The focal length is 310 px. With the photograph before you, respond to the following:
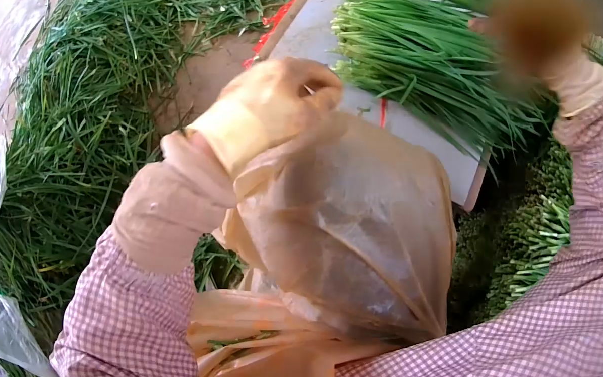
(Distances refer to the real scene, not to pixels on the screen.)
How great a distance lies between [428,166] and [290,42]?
282 millimetres

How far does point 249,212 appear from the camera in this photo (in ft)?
1.08

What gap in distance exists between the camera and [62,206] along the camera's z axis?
58.2 centimetres

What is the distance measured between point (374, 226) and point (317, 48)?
0.971 feet

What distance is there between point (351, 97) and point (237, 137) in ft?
0.82

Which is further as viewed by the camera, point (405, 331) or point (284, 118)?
point (405, 331)

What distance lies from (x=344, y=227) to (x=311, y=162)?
6.5 cm

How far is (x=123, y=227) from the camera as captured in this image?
19.5cm

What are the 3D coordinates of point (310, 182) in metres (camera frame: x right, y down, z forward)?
(0.008, -0.005, 0.273)

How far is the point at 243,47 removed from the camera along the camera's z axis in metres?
0.77

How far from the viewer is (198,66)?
0.78 metres

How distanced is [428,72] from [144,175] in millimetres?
350

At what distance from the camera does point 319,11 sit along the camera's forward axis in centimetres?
43.5

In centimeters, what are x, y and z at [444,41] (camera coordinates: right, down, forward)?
(19.8, -19.8, 35.5)

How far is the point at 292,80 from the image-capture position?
0.24 metres

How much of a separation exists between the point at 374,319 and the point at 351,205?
133mm

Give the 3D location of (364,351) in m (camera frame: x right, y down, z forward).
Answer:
(0.065, 0.176, 0.292)

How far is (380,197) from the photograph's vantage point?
268 millimetres

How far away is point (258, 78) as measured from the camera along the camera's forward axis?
0.23 m
